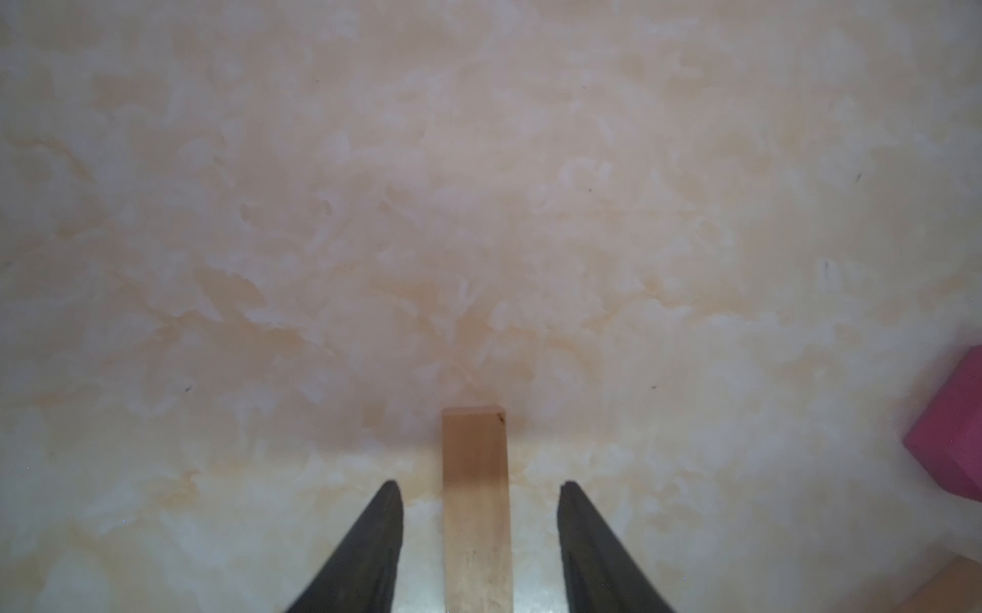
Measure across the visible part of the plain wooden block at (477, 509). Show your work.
Physical size ≈ 2.5 cm
Opposite edges: (443, 511), (509, 509)
Apparent size = sqrt((509 - 443)^2 + (511 - 509)^2) = 66 px
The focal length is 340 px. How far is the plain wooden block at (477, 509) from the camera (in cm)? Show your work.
Distance = focal length * physical size / apparent size = 340 * 2.5 / 66 = 12.9 cm
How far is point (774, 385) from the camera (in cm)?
15.1
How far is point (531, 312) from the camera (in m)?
0.145
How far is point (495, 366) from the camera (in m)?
0.141
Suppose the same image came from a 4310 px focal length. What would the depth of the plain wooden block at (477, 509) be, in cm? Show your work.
Distance = focal length * physical size / apparent size = 4310 * 2.5 / 66 = 163.3 cm
